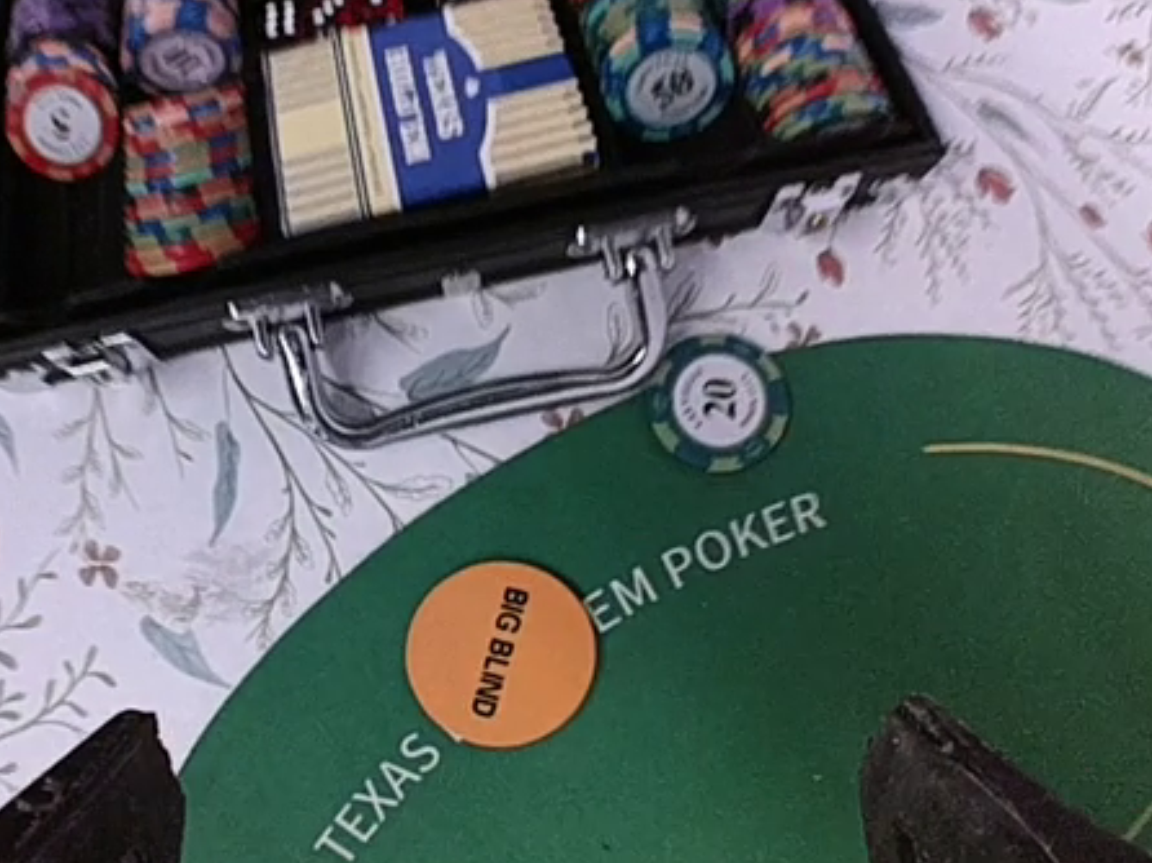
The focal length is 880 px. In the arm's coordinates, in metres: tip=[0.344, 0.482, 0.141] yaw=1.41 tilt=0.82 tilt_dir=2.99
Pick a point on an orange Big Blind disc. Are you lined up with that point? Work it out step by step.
Orange Big Blind disc: at (499, 655)
Going straight down, the gripper lands at: (528, 704)
Offset right in the picture: about -0.006 m
Offset up in the picture: about 0.013 m
Picture right, in the arm's axes = (cos(yaw), sin(yaw)) = (cos(1.41), sin(1.41)) = (0.160, 0.987)
Picture up, in the arm's axes = (-sin(yaw), cos(yaw)) = (-0.987, 0.160)
Move = offset right * picture right + offset up * picture up = -0.006 * (0.160, 0.987) + 0.013 * (-0.987, 0.160) = (-0.014, -0.004) m
New position = tip + move = (0.344, 0.482) + (-0.014, -0.004) = (0.330, 0.478) m
Distance to move = sqrt((-0.014)^2 + (-0.004)^2) = 0.015 m
Lined up (within 0.02 m)? 0.015 < 0.02, so yes
